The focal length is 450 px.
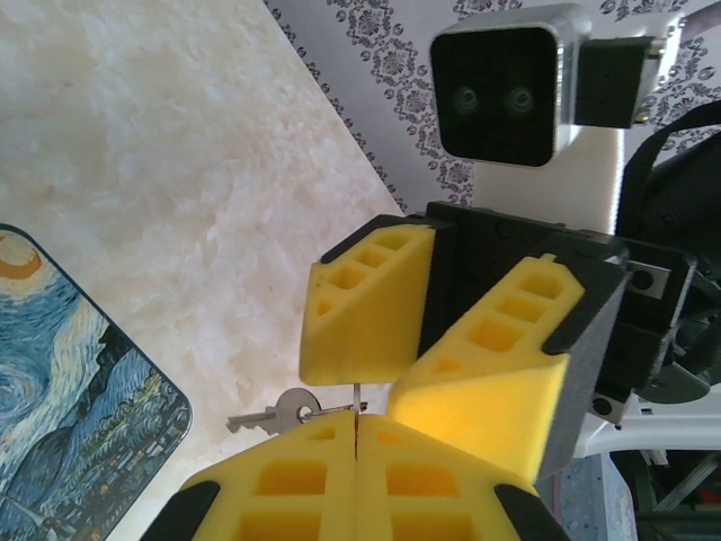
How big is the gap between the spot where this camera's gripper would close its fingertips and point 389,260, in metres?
0.059

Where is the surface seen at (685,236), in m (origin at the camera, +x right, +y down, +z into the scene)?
(0.133, -0.015, 0.175)

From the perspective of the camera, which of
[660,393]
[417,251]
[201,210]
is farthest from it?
[201,210]

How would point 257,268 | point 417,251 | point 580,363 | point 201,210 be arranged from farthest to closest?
point 257,268
point 201,210
point 417,251
point 580,363

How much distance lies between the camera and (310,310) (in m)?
0.123

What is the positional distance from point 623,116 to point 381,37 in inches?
21.10

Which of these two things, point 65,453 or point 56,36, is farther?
point 56,36

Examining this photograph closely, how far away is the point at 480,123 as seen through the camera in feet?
0.472

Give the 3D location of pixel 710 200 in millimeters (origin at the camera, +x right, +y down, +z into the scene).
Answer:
(137, -28, 168)

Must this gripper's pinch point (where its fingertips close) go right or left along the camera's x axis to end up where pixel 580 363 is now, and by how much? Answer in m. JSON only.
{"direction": "right", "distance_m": 0.053}

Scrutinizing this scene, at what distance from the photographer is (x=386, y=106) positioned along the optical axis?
63.2 centimetres

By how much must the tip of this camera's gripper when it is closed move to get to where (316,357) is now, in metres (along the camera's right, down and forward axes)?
(-0.011, -0.012, 0.025)

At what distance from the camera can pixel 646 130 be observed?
52.9 centimetres

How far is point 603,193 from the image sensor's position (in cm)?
14.2

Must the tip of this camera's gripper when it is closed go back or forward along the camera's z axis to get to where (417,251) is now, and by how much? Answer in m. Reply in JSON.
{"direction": "forward", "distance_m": 0.050}

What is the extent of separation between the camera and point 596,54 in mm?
123

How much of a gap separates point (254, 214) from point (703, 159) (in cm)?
32.8

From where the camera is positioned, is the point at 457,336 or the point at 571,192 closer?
the point at 457,336

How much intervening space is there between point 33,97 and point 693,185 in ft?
1.231

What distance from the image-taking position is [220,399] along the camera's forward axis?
0.320 m

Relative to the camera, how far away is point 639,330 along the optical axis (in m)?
0.137

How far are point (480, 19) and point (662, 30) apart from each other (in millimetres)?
51

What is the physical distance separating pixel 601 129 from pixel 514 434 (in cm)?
9.8

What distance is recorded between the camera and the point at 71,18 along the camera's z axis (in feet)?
1.088

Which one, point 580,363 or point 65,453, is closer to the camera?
point 580,363

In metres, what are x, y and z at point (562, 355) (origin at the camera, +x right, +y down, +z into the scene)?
(0.045, 0.017, 0.095)

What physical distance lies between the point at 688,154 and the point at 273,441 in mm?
200
